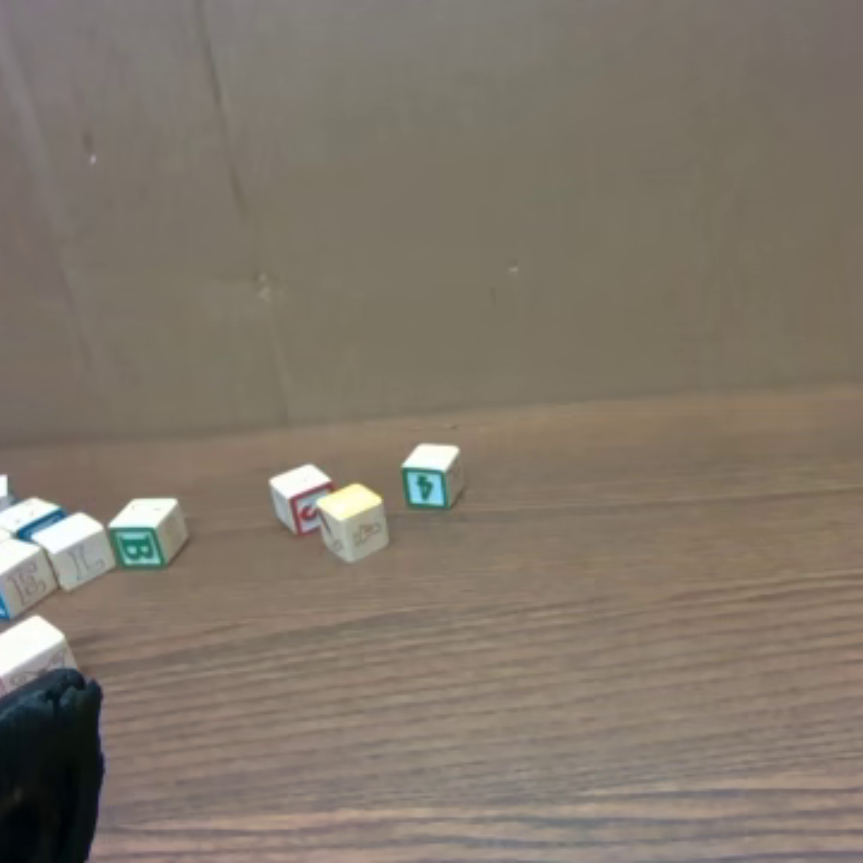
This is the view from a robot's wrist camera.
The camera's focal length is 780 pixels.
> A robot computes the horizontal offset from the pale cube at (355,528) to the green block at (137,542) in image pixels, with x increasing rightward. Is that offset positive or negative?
negative
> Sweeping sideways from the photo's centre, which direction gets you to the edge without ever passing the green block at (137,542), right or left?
right
